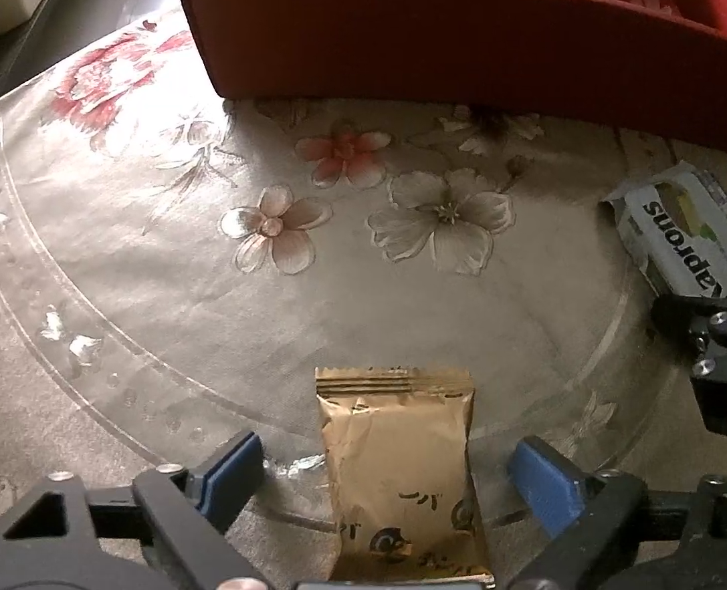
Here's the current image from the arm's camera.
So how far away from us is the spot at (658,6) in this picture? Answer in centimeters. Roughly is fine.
around 18 centimeters
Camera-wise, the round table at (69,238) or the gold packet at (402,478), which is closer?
the gold packet
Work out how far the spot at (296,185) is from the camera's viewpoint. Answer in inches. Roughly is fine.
around 8 inches
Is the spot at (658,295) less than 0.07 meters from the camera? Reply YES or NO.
NO
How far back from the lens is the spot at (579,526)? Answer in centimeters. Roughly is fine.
around 7 centimeters
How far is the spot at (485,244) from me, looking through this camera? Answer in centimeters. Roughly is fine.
around 18 centimeters
